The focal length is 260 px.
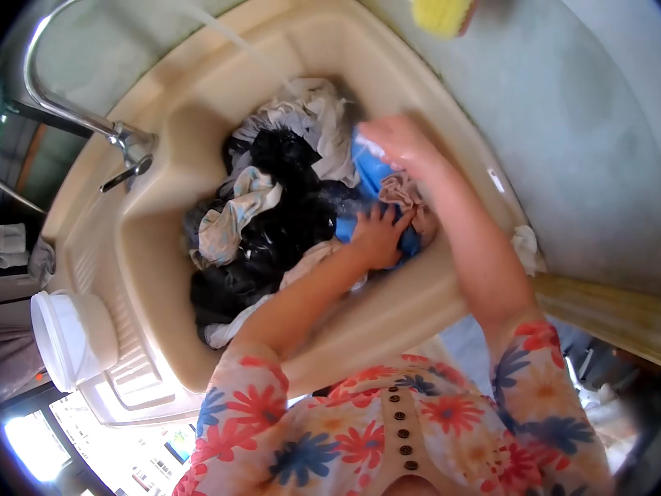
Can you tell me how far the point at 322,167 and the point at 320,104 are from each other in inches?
4.48

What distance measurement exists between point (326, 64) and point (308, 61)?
0.039 metres

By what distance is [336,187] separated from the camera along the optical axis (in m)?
0.464

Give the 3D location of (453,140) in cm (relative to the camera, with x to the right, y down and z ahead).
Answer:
(16.1, -14.2, 28.7)

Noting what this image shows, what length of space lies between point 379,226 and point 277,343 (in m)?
0.256

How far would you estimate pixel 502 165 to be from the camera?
264 mm

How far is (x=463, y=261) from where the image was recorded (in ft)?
0.851

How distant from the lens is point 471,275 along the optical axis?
24.9cm

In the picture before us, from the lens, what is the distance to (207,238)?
1.405ft

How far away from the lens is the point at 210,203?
48.1cm

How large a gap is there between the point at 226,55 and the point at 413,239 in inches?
19.65

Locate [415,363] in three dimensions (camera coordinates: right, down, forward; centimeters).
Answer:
(16.3, 22.6, 44.0)

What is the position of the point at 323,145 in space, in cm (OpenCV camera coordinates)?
(-1.3, -17.7, 41.8)

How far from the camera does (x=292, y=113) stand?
0.402 meters

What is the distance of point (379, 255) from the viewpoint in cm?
39.0

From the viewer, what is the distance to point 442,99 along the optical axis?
0.918ft
